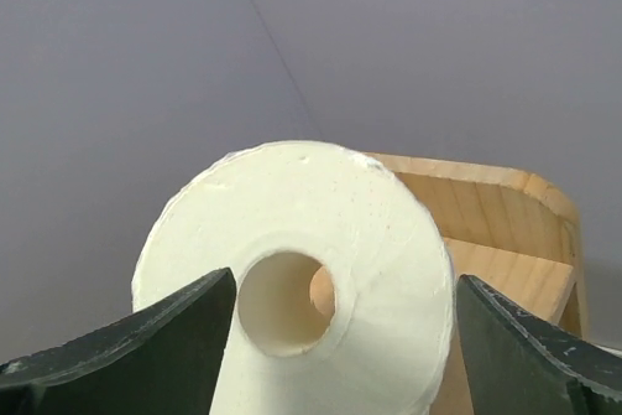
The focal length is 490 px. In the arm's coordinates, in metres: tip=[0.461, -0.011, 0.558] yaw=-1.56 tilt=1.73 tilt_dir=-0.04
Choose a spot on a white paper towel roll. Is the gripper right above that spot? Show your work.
White paper towel roll: at (341, 395)
Spot straight below the gripper: (351, 297)
Offset right in the picture ≈ -0.010 m
Offset up in the picture ≈ -0.020 m
Picture right, in the arm's axes = (cos(yaw), sin(yaw)) = (cos(-1.56), sin(-1.56)) = (0.011, -1.000)
Picture up, in the arm's axes = (-sin(yaw), cos(yaw)) = (1.000, 0.011)
Move = offset right × picture right + offset up × picture up = -0.010 × (0.011, -1.000) + (-0.020) × (1.000, 0.011) = (-0.020, 0.010) m
Target = tip + move = (0.461, -0.011) + (-0.020, 0.010) = (0.441, -0.001) m
Distance to move = √((-0.020)² + 0.010²) = 0.022 m
Lined up (within 0.02 m)? 0.022 ≥ 0.02, so no
